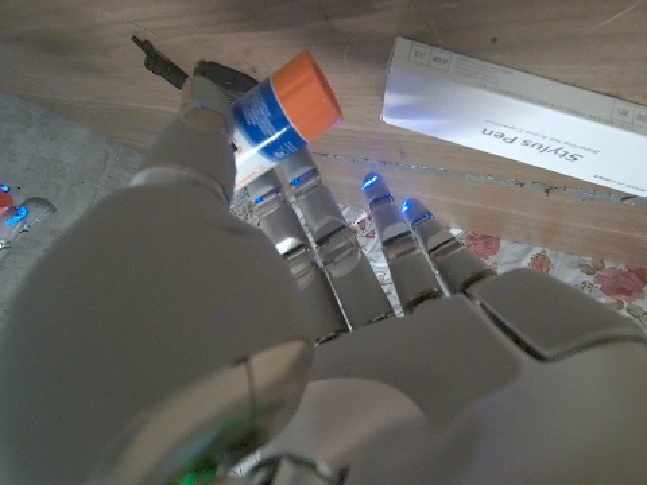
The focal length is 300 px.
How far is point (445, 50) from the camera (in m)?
0.153
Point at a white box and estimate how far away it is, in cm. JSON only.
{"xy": [464, 100], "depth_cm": 16.5}
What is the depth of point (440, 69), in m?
0.154
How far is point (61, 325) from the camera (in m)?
0.038
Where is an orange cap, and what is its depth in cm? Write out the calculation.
Pixel: (302, 89)
Edge pixels: (283, 110), (327, 84)
Apparent size = √((327 - 283)² + (110 - 84)²) = 51 px
Real size ≈ 1.9 cm
Distance = focal length × real size / apparent size = 300 × 1.9 / 51 = 11.2 cm
